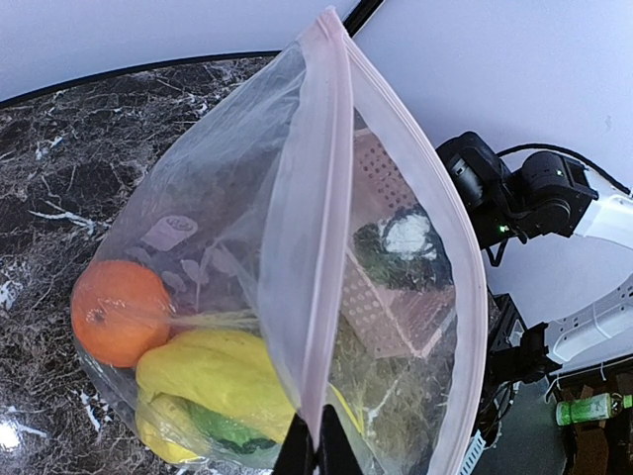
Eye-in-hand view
1. Is it the case that the point at (314, 440) is closer to the camera than the point at (84, 225)?
Yes
2. Is it the case that the point at (28, 134) is closer to the camera than the point at (54, 77)?
Yes
3. Is it the case that the point at (490, 322) is closer to the camera than the point at (522, 210)?
No
4. Checking: how far is the point at (53, 192) from my camera right now in centimetres?
30.3 centimetres
5. Distance, the point at (54, 77) to the point at (53, 192) in centimetres?
19.8 centimetres
6. What is the Euclidean distance between the point at (28, 134) and the point at (314, 440) in centimetres?
45.1 centimetres
